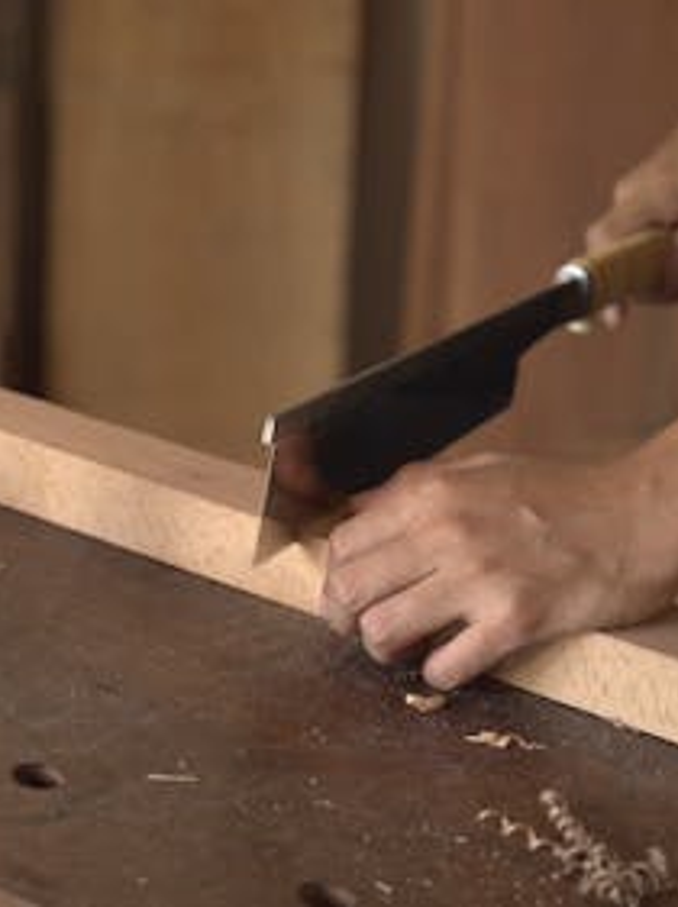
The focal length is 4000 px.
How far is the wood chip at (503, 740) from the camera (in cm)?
154.7
